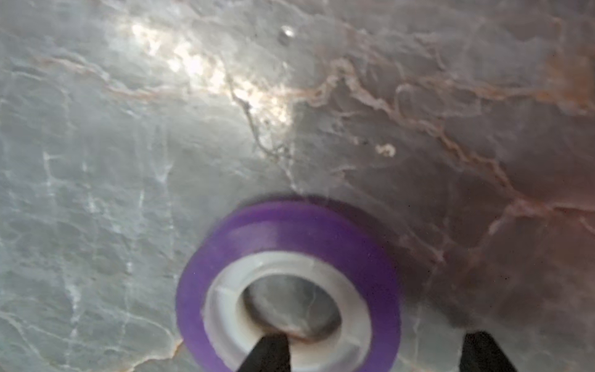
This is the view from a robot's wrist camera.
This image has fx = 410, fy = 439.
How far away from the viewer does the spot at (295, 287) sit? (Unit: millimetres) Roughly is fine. Around 110 millimetres.
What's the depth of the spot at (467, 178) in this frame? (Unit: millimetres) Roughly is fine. Around 86 millimetres.
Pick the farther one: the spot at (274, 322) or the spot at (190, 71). The spot at (274, 322).
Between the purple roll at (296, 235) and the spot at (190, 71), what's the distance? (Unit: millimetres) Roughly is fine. Around 39 millimetres.
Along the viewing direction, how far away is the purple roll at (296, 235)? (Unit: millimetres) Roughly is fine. Around 94 millimetres.
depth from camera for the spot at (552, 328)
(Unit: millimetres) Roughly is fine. Around 100 millimetres.
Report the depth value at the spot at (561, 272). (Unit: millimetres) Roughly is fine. Around 92 millimetres.
